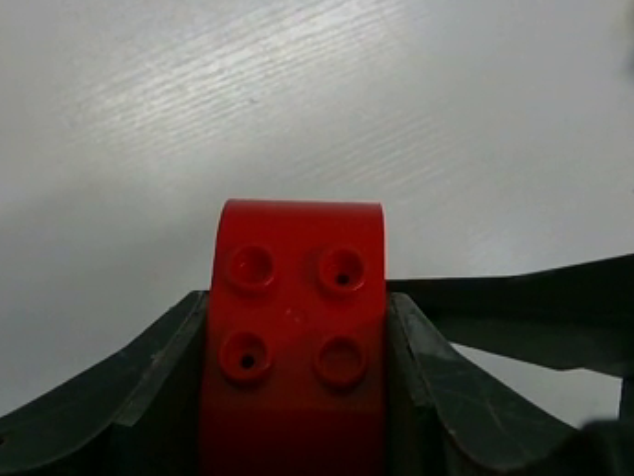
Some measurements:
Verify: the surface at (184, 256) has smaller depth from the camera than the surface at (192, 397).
nope

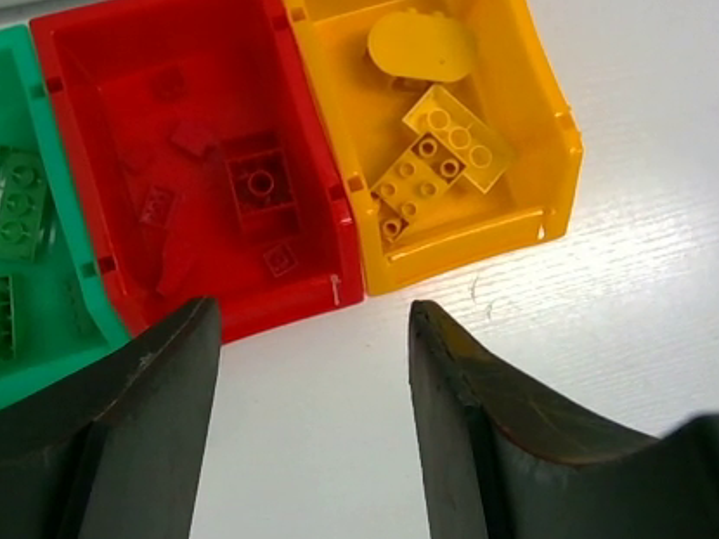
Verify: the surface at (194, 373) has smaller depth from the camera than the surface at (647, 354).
yep

